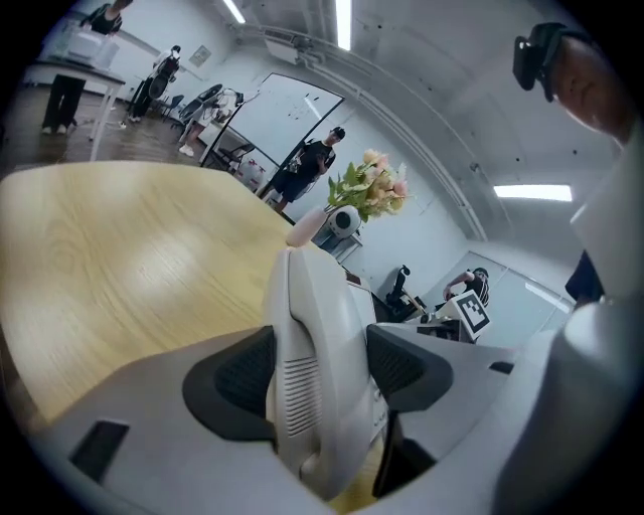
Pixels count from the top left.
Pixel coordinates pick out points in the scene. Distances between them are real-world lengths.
Between the spot at [389, 240] and the spot at [238, 178], how far is it? Roughly is fine.
Answer: ~340cm
Estimate how far from the lens the spot at [302, 151] is. Roughly is fine.
Answer: ~181cm
depth from camera for the spot at [238, 178]
Roughly is fine.
Answer: ~259cm
Estimate how far from the lens the spot at [365, 144] is. Roughly is fine.
Answer: ~266cm
Give me the depth of the spot at [287, 153]. Roughly is fine.
Answer: ~123cm
How far is it from the spot at [296, 150] over to the spot at [302, 151]? Roughly is fine.
Answer: ~75cm
How far away from the viewer does the spot at [296, 150] sit? Roughly is fine.
Answer: ~121cm
The spot at [287, 153] to the spot at [365, 144], how far? Roughly is fine.
Answer: ~232cm
